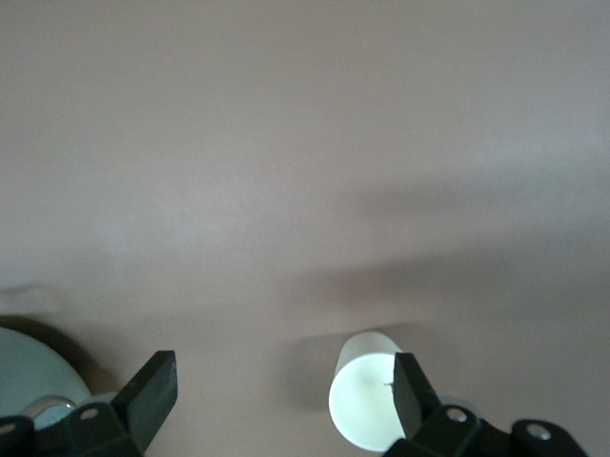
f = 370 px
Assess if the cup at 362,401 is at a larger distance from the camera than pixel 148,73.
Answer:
No.
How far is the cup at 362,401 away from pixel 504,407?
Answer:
17.2 cm.
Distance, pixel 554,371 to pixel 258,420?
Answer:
29.1 cm.
